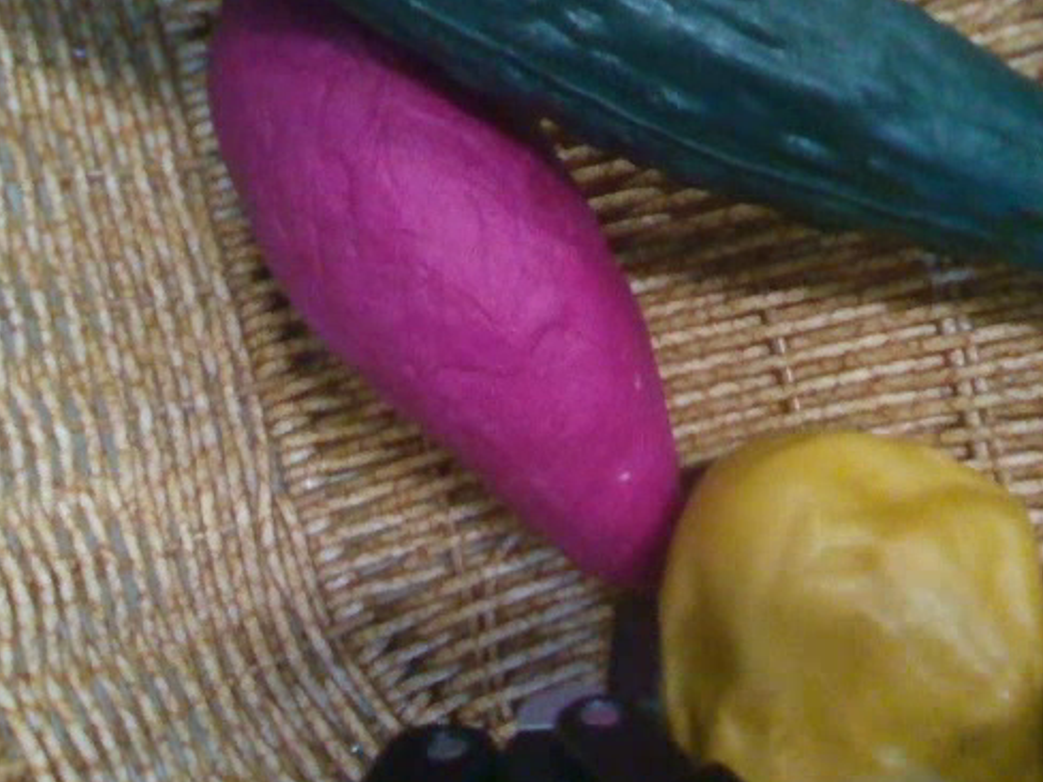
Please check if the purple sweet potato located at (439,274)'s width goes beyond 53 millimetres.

no

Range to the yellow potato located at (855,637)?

155 millimetres

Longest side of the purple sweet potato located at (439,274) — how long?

87 millimetres

